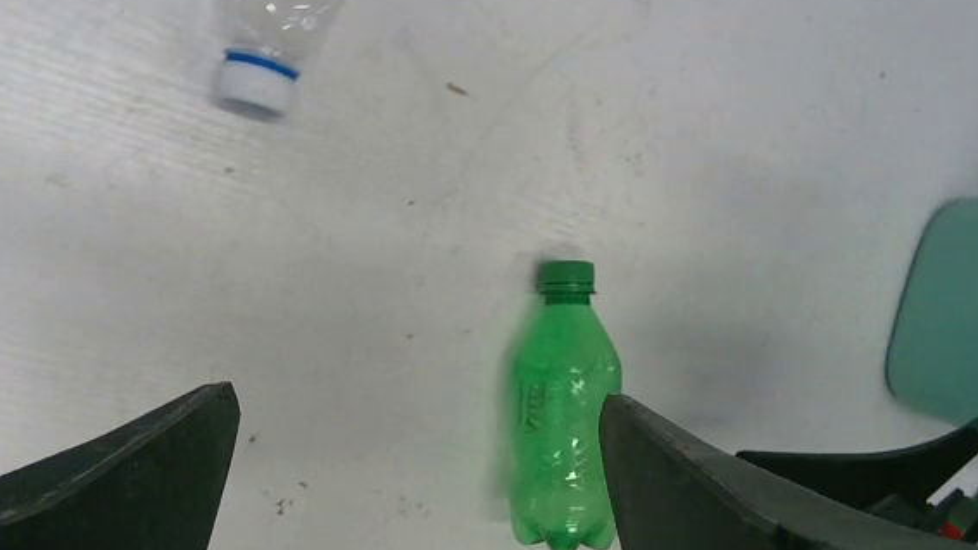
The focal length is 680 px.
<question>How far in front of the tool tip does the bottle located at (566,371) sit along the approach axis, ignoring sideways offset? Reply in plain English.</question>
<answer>Only counting the approach direction, the bottle located at (566,371) is forward of the fingertip plane by 130 millimeters.</answer>
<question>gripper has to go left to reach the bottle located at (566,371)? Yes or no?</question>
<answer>no</answer>
